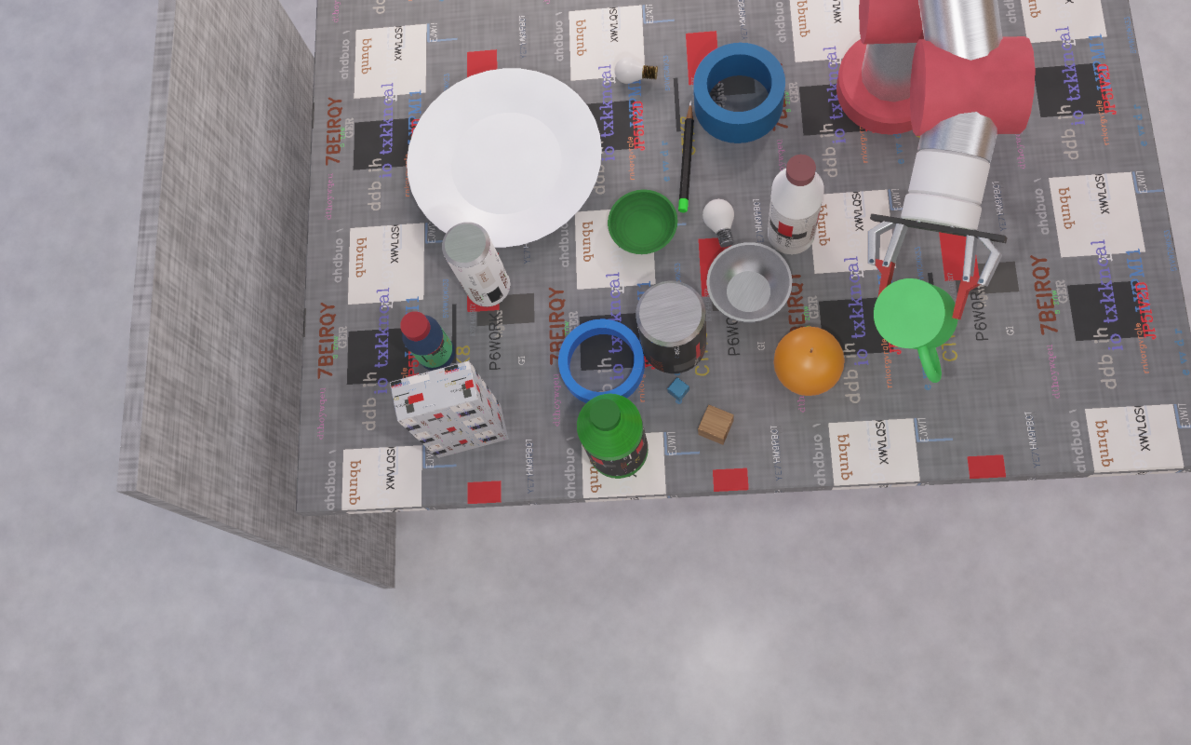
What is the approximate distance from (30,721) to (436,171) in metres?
1.31

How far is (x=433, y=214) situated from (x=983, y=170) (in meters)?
0.62

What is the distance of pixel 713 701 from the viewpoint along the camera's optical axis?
75.15 inches

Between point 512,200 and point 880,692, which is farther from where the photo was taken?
point 880,692

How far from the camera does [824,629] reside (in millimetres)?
1923

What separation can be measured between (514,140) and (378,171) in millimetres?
173

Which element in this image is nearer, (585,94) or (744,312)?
(744,312)

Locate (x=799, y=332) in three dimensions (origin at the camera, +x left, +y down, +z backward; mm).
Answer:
(-221, -43, -1255)

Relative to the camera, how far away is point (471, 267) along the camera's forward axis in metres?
1.24

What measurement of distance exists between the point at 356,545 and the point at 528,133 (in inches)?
29.33

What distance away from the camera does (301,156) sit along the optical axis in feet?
5.45

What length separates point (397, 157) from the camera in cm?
143.4

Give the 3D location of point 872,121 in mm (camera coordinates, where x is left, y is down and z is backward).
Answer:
(-323, -293, -1353)

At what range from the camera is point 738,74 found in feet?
4.64

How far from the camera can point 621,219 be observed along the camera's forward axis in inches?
54.05

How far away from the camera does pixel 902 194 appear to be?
53.27 inches

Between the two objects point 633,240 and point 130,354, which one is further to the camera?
point 633,240

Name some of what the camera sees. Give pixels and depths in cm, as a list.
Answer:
- block (678, 389): 129.6 cm
- mug (916, 319): 113.7 cm
